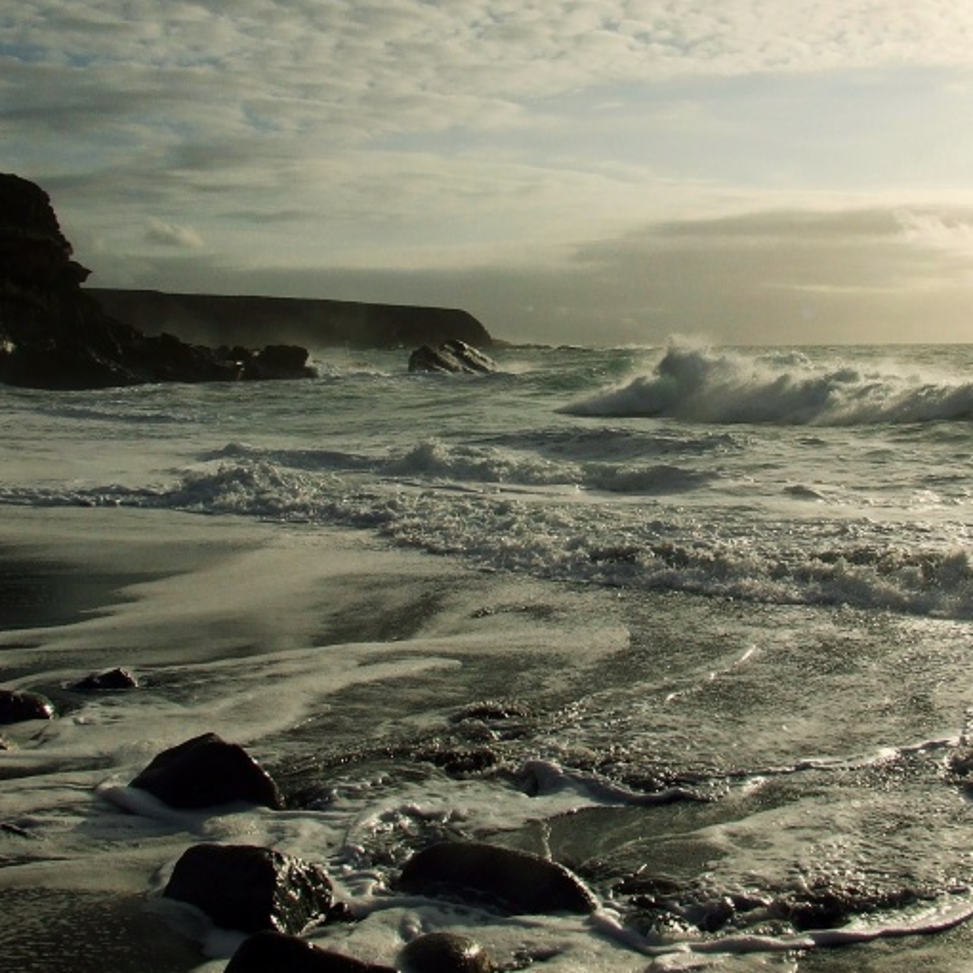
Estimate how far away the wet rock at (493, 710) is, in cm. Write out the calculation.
Endpoints: (451, 717), (526, 711)
Real size ≈ 30.1 cm
Size in pixels = √((526 - 451)² + (717 - 711)²) = 75 px
Focal length ≈ 1250 px
Depth = focal length × real size / size in pixels = 1250 × 30.1 / 75 = 501.7 cm
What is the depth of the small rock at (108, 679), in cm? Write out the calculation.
Endpoints: (68, 686), (139, 683)
Real size ≈ 31.0 cm
Size in pixels = √((139 - 68)² + (686 - 683)²) = 71 px
Depth = focal length × real size / size in pixels = 1250 × 31.0 / 71 = 545.8 cm
